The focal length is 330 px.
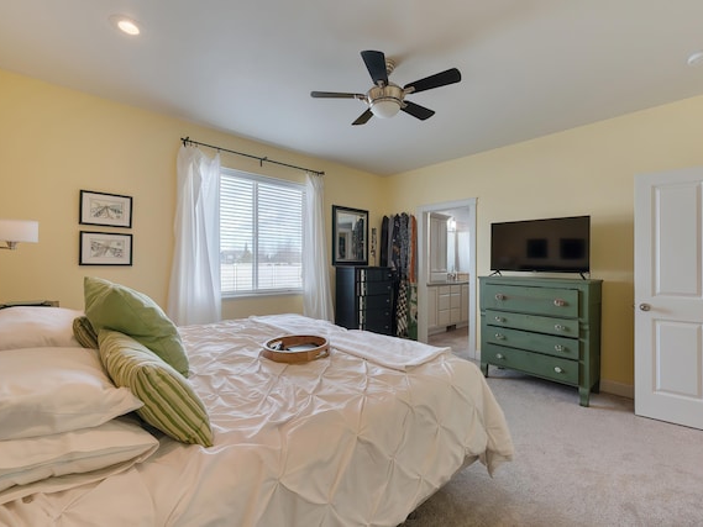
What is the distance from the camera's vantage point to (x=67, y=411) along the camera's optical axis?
32.3 inches

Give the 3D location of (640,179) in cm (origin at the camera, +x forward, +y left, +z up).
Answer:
(265, -236, 69)

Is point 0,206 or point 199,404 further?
point 0,206

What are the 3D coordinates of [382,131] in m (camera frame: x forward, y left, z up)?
(3.48, -0.33, 1.40)

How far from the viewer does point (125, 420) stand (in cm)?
96

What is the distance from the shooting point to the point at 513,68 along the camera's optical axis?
2359 millimetres

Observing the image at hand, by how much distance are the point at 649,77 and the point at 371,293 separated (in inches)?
131

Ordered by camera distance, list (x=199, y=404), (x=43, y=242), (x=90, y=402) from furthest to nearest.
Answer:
1. (x=43, y=242)
2. (x=199, y=404)
3. (x=90, y=402)

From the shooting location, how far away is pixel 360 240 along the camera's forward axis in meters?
4.96

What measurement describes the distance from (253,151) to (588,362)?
13.2 ft

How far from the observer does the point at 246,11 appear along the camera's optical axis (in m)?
1.87

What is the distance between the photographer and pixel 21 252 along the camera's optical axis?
262 cm

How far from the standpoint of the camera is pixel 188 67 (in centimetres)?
240

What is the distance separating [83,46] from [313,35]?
5.03 feet

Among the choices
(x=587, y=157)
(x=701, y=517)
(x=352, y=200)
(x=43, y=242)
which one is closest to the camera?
(x=701, y=517)

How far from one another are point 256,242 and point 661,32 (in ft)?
12.4

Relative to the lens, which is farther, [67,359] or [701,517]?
[701,517]

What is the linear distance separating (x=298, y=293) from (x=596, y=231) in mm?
3359

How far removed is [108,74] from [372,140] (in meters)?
2.40

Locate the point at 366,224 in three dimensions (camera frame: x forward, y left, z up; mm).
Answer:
(5044, -229, 607)

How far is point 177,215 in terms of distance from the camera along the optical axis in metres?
3.27

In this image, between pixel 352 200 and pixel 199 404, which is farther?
pixel 352 200

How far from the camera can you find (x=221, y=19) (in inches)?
75.9
